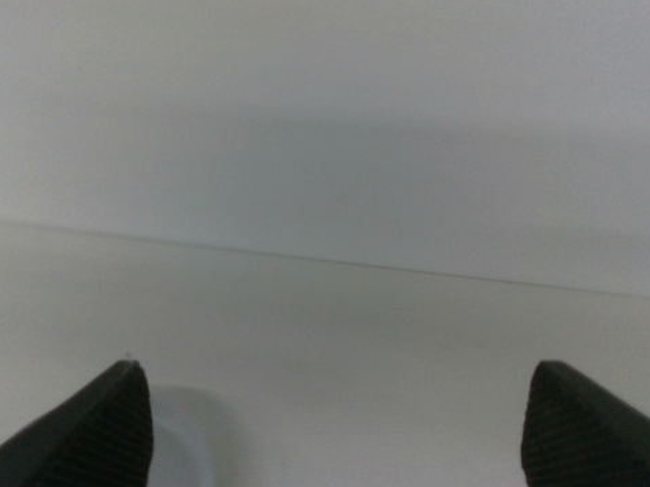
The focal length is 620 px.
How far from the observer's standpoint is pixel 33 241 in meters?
0.67

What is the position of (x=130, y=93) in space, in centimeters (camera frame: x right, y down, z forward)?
(-18.2, -14.0, 57.5)

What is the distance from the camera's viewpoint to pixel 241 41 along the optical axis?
525 millimetres

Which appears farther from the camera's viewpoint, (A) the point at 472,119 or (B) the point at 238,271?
(B) the point at 238,271

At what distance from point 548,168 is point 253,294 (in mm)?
299

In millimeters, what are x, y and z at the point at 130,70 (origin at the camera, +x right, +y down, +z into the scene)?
(-177, -158, 561)

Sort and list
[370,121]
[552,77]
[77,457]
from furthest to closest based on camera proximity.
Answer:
[370,121]
[552,77]
[77,457]

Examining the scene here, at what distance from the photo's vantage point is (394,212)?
2.003 feet

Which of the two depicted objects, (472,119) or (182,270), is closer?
(472,119)

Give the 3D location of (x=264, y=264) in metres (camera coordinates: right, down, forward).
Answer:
(-0.063, 0.022, 0.647)

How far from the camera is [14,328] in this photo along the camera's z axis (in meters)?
0.58

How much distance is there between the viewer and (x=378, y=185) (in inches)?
23.33

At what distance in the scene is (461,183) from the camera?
57.7 centimetres

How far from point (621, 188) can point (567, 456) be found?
50.5 centimetres

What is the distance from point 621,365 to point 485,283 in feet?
0.47

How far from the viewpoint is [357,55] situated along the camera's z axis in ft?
1.69

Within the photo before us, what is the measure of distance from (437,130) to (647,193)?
190 millimetres

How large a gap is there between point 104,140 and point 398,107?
29.3 cm

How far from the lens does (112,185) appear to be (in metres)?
0.65

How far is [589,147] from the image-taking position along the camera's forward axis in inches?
20.96

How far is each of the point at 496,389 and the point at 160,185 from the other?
1.249 feet

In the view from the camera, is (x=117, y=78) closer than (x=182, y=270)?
Yes

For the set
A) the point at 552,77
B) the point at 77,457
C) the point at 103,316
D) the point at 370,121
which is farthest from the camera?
the point at 103,316
